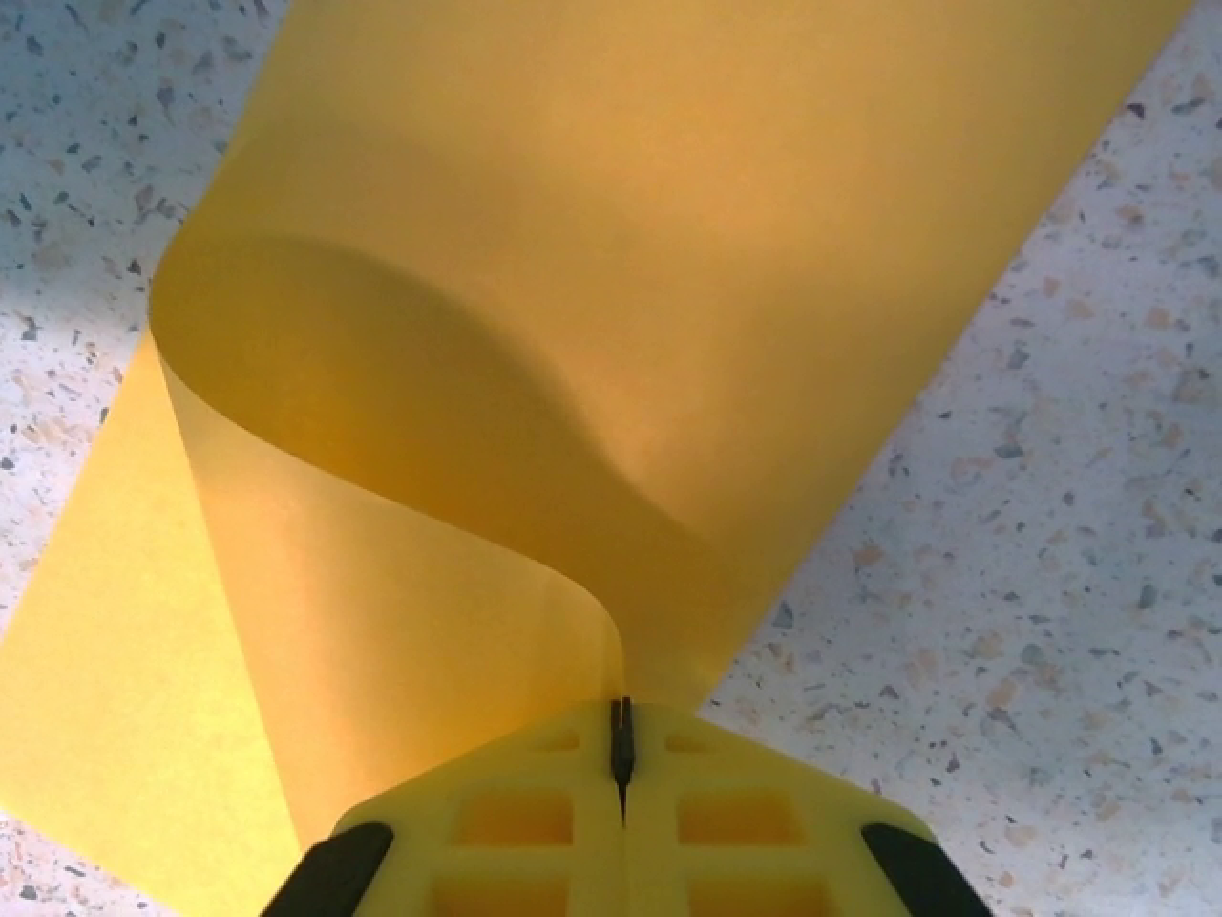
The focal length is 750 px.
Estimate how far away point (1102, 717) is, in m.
0.10
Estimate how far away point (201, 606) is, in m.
0.11
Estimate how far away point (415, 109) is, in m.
0.10
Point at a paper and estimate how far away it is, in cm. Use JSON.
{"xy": [554, 304], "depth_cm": 9.8}
